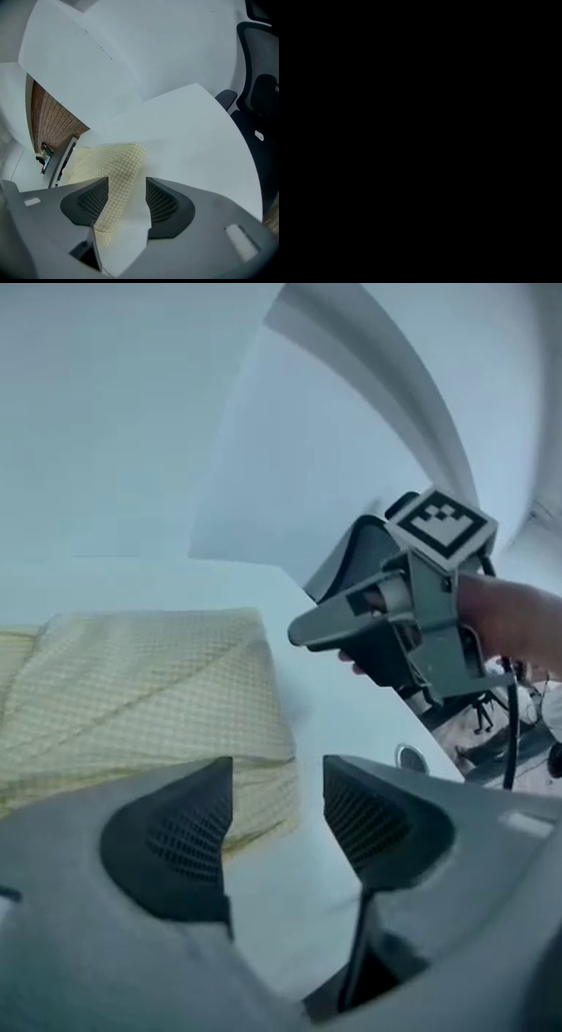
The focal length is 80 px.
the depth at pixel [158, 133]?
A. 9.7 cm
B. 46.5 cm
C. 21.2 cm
C
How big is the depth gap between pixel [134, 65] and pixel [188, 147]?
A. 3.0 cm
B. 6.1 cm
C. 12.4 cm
C
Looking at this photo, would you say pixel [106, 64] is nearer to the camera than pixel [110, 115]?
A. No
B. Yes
B
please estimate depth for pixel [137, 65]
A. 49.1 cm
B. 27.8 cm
B
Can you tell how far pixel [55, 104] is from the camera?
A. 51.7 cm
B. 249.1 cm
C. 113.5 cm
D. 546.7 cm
A
